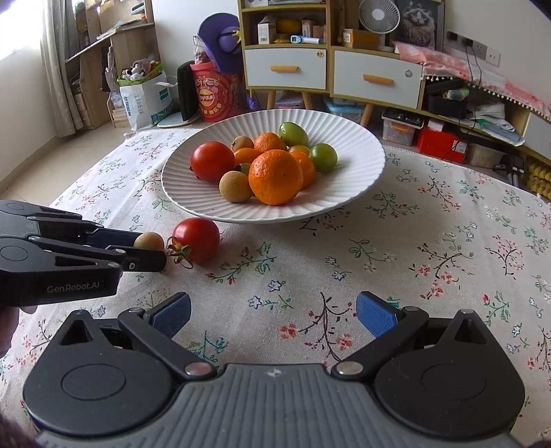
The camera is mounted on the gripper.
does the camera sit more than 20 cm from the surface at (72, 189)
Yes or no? yes
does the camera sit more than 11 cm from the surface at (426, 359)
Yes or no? no
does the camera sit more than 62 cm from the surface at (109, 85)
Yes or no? yes
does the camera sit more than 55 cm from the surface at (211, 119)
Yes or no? yes
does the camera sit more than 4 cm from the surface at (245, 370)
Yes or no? yes
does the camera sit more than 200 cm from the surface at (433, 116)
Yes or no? no
